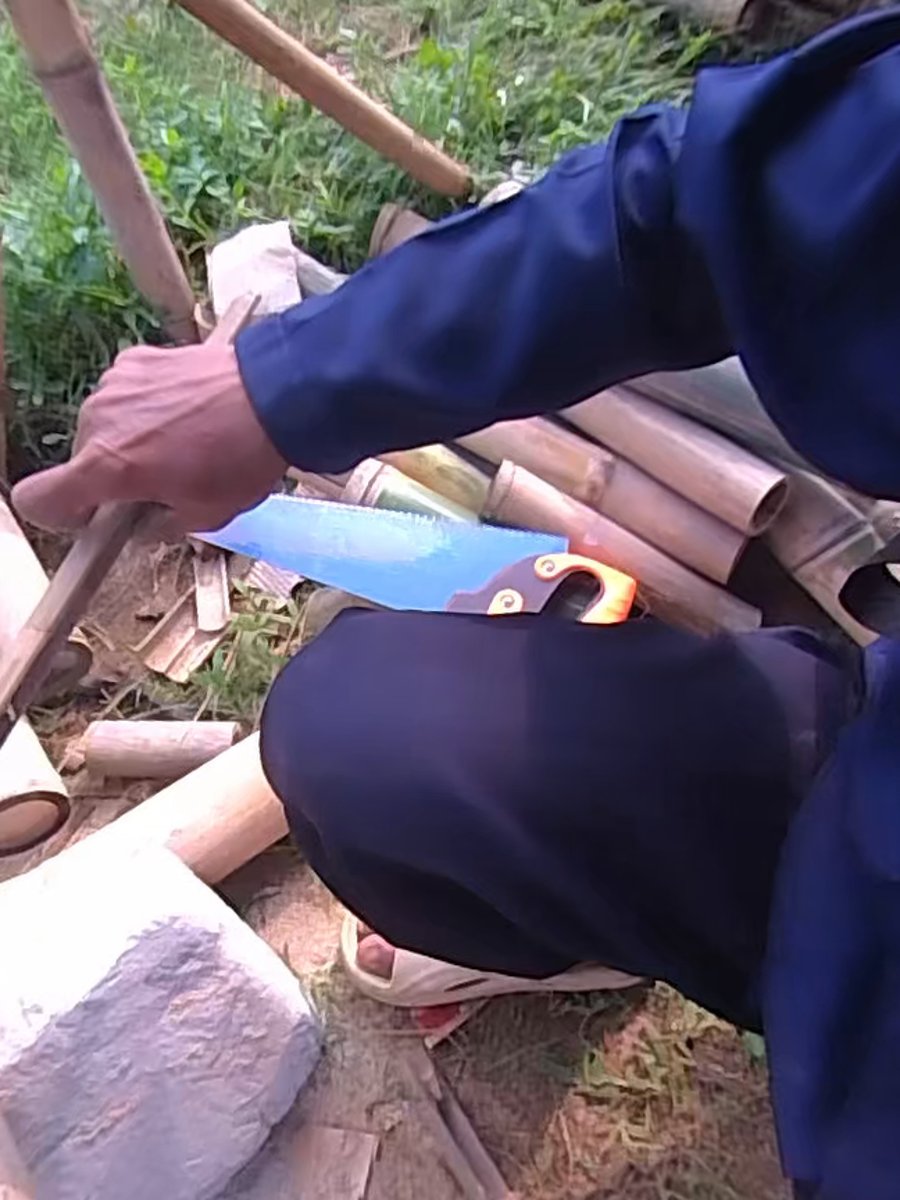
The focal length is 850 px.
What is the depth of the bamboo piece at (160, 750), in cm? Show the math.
Endpoints: (80, 743), (236, 743)
Actual size ≈ 14.8 cm
Size in the image = 236 - 80 = 156 px
Distance from the camera = focal length · actual size / size in the image = 850 · 14.8 / 156 = 80.6 cm
